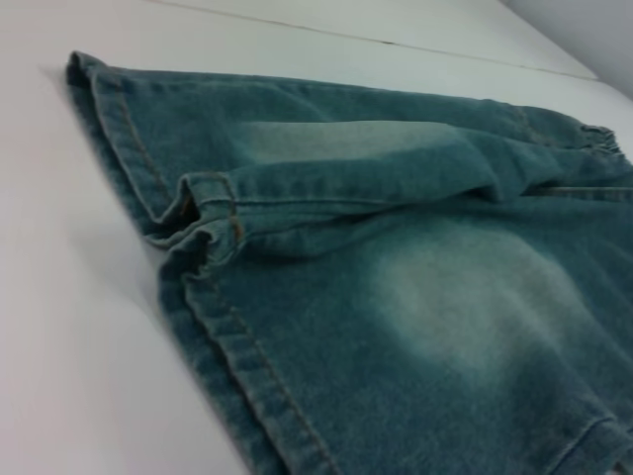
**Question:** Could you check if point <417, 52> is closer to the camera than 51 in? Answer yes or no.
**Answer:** Yes.

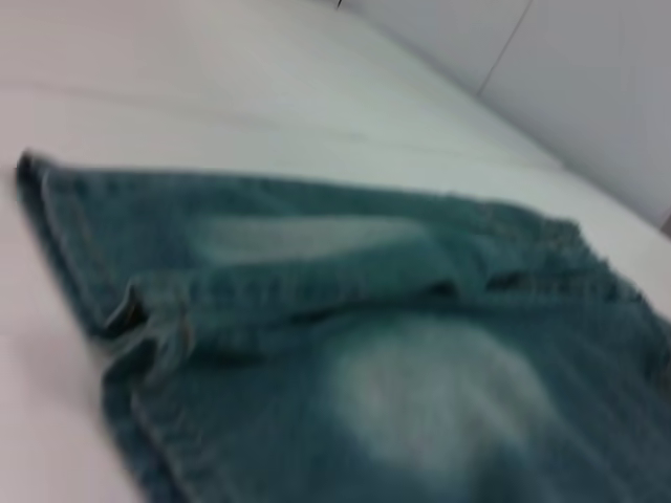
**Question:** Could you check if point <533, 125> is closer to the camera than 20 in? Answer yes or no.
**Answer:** No.

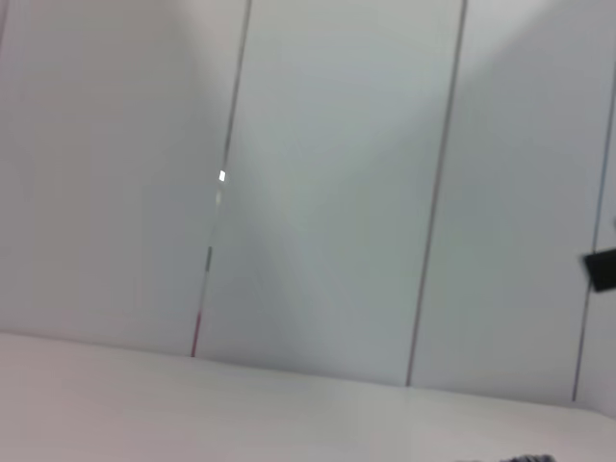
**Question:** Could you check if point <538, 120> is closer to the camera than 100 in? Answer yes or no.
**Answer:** Yes.

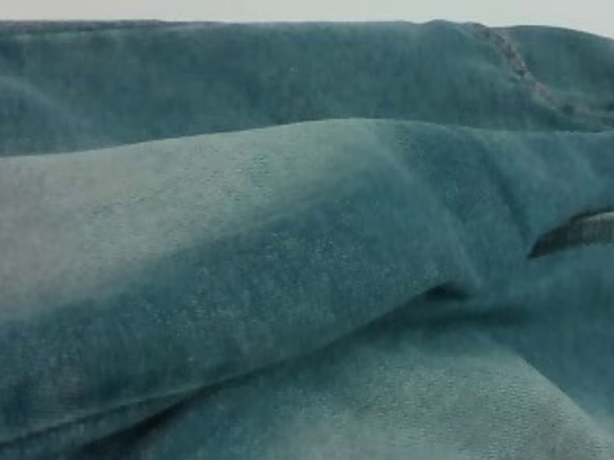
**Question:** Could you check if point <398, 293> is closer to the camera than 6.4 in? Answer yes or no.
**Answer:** No.

